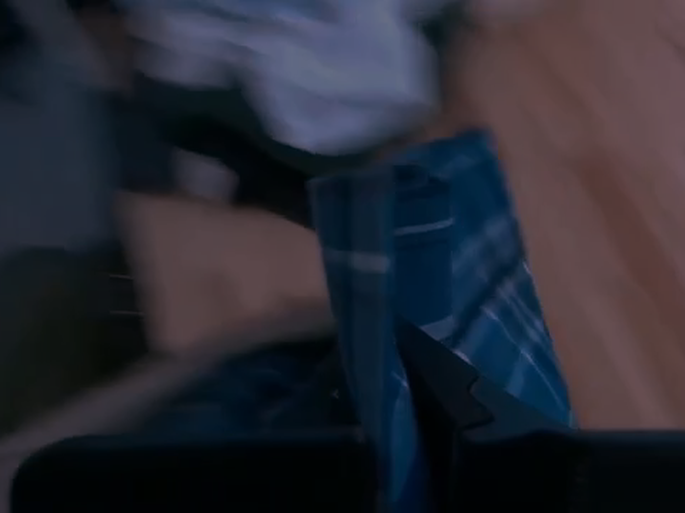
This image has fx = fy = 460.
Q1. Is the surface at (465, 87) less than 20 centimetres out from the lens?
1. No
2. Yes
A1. 1.

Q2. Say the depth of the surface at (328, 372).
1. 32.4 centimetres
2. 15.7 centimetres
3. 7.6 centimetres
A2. 3.

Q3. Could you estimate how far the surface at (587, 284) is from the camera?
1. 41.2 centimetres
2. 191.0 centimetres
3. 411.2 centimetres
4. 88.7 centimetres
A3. 1.

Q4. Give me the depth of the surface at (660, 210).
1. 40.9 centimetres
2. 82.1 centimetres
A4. 1.

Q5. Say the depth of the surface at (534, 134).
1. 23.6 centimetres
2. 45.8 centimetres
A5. 2.

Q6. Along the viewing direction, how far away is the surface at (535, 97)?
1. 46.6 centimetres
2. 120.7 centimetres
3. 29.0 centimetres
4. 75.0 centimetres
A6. 1.

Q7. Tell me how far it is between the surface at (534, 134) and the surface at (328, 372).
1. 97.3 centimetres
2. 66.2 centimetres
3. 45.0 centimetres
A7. 3.

